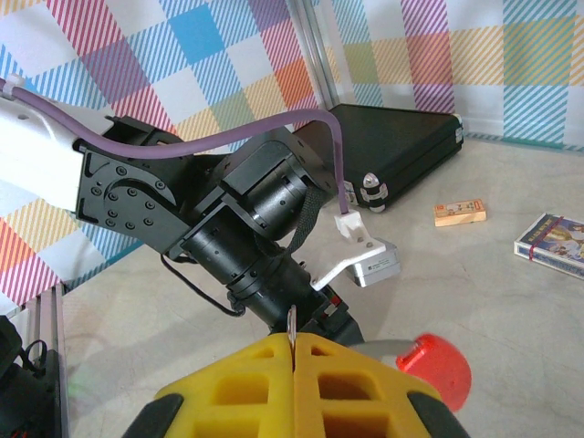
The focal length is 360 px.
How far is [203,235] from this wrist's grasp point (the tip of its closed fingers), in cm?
16.7

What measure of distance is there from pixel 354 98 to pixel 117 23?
51.7cm

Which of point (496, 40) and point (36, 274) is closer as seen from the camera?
point (496, 40)

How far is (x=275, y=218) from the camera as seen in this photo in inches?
9.58

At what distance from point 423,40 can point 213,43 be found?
407 mm

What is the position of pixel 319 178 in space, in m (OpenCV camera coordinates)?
(0.022, -0.028, 0.244)

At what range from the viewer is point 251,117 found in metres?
0.826

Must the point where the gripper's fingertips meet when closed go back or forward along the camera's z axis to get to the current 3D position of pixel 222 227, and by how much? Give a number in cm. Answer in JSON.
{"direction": "forward", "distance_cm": 15.8}

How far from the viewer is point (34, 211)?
0.650 metres

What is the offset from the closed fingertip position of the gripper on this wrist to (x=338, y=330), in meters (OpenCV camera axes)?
(0.040, 0.055, 0.200)

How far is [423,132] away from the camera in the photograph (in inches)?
21.17

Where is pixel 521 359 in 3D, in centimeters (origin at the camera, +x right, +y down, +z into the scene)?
(19.9, 11.9, 30.2)

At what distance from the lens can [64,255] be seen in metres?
0.700

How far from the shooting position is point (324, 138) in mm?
653

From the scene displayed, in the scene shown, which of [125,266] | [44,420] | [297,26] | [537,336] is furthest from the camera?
[297,26]

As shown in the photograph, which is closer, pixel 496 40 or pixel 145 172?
pixel 145 172

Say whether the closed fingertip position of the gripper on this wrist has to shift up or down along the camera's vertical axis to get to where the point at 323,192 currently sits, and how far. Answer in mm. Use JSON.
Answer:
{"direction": "up", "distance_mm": 53}

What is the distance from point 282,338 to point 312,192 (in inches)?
6.11

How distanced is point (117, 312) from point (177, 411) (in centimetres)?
57.1

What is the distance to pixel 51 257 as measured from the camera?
68.9 cm

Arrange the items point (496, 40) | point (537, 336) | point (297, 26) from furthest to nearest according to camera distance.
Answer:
point (297, 26), point (496, 40), point (537, 336)

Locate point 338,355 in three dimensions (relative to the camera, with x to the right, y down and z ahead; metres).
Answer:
(0.011, 0.029, 0.077)

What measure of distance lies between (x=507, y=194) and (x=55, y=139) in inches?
19.63

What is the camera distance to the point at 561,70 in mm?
481

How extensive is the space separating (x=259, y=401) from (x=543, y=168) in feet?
1.822

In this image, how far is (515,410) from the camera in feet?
0.902

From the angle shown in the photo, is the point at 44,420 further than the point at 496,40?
No
